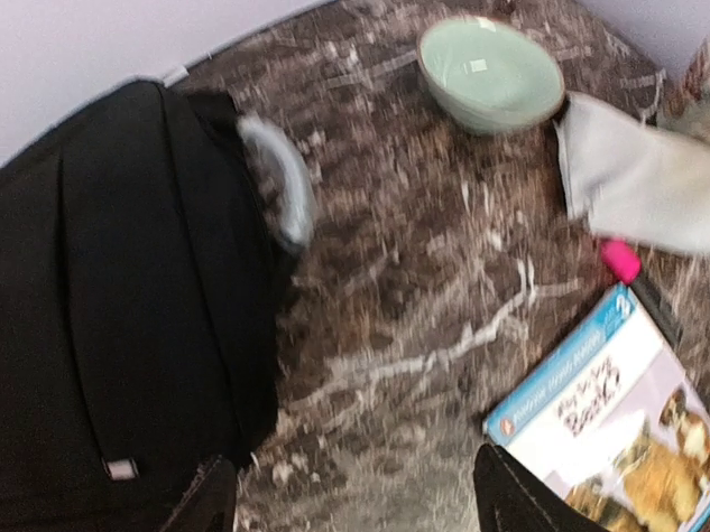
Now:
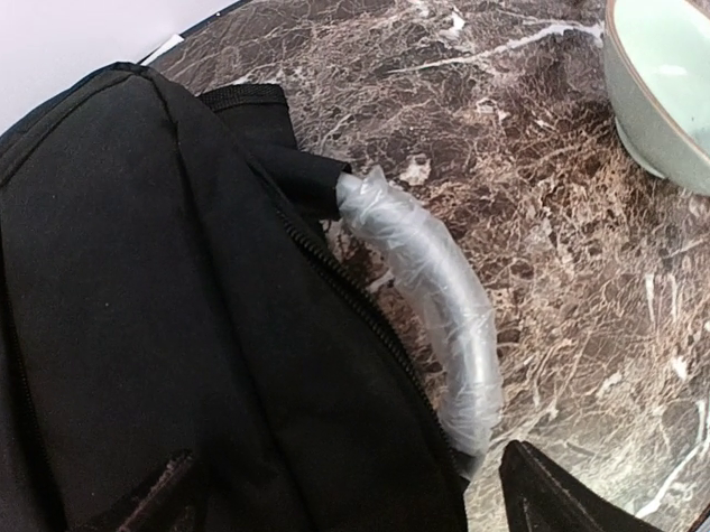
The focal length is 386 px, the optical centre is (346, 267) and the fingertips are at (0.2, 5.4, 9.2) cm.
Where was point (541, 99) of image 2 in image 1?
[397, 93]
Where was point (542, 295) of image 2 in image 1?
[386, 192]
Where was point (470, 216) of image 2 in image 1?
[345, 157]
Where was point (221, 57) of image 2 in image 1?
[212, 83]
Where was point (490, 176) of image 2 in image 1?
[359, 136]
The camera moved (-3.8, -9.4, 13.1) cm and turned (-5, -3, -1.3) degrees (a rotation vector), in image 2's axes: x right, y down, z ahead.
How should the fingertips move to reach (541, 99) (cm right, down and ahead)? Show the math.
Same point in image 1: (397, 93)
Lens distortion: too large to triangulate
Depth by eye ~ 17.3 cm
Right of the camera ~ 10.3 cm
Down from the camera ~ -9.0 cm
From the fingertips = (right, down, depth) - fingertips = (10.3, -9.0, 17.3) - (0.2, 5.4, 9.2) = (10.1, -14.4, 8.1) cm
Between the fingers? no
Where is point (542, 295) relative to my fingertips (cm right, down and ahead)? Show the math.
Same point in image 1: (386, 192)
Lens distortion: large, but it mostly cancels out here
Without the rotation = (386, 192) rotated by (5, 3, 1.3) degrees = (410, 157)
Disparity in y = 157 - 295 = -138 px
Pixels from centre = 157 - 267 = -110 px
Depth = (focal length * move down - pixels from centre * move ahead) / disparity = (386 * (-9.4) - (-110) * 13.1) / (-138) = (-3628.4 - (-1441)) / (-138) = -2187.4 / (-138) = 15.9 cm
Right of the camera ~ 8.9 cm
Down from the camera ~ 1.2 cm
From the fingertips = (right, down, depth) - fingertips = (8.9, 1.2, 15.9) - (0.2, 5.4, 9.2) = (8.7, -4.2, 6.7) cm
Between the fingers? no
